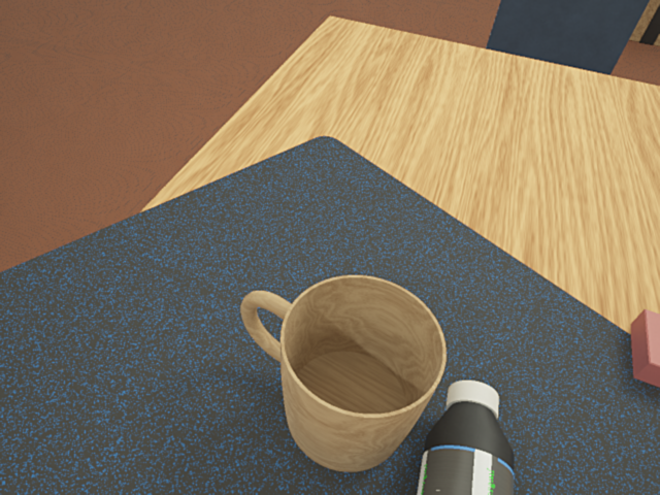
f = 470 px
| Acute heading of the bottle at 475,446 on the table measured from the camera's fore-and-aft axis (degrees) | 11° |
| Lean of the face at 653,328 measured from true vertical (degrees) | 89° |
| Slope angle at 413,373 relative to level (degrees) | 86° |
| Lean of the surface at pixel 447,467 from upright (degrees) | 52° |
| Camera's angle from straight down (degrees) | 45° |
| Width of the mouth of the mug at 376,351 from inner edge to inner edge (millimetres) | 83 mm |
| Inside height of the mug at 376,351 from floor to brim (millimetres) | 73 mm |
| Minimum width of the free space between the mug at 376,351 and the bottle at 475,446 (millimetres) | 9 mm |
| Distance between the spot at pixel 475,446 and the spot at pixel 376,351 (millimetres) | 90 mm |
